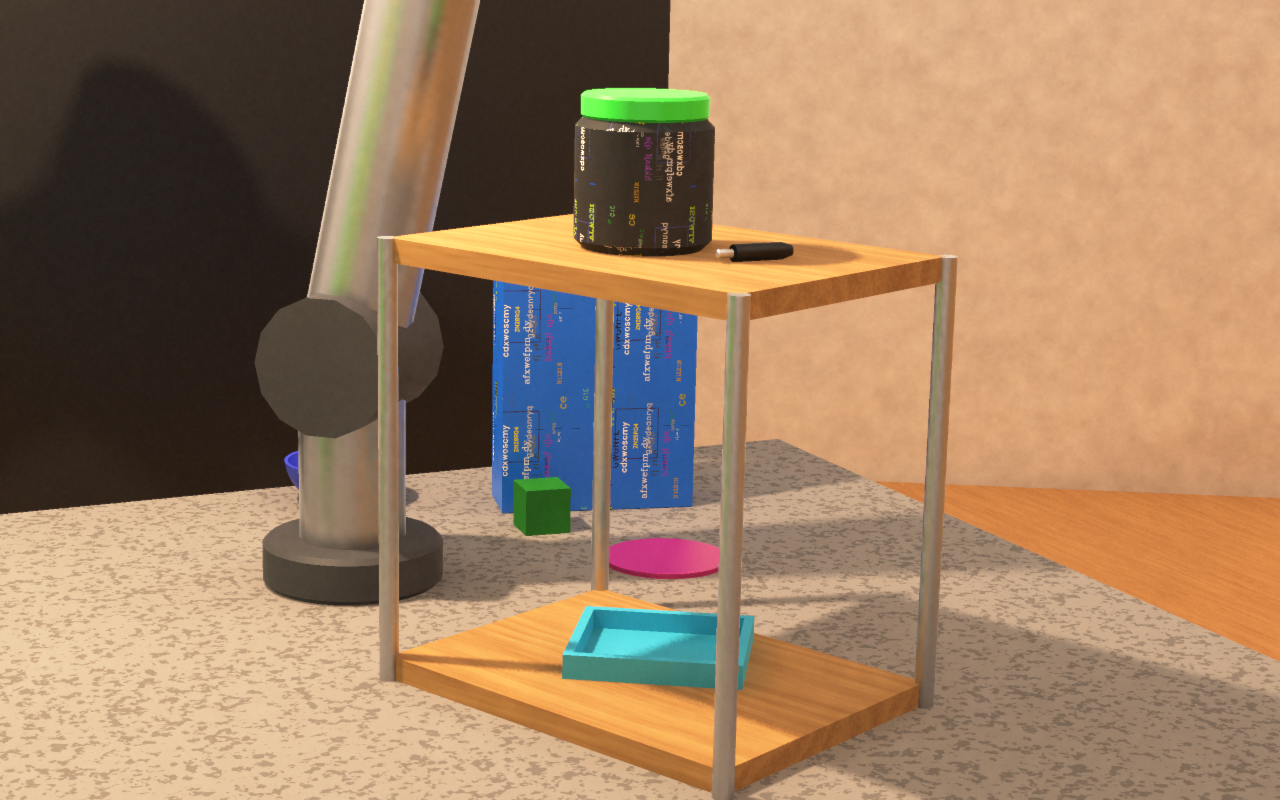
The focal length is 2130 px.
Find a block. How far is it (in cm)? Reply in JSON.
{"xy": [541, 506], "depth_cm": 174.6}
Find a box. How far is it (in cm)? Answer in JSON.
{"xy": [562, 398], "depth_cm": 180.1}
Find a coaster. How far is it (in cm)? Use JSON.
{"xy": [664, 558], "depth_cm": 168.1}
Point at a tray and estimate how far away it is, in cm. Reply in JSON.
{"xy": [650, 647], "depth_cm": 142.8}
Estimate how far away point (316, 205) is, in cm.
213.5
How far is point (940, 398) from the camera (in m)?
1.33
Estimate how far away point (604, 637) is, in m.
1.45
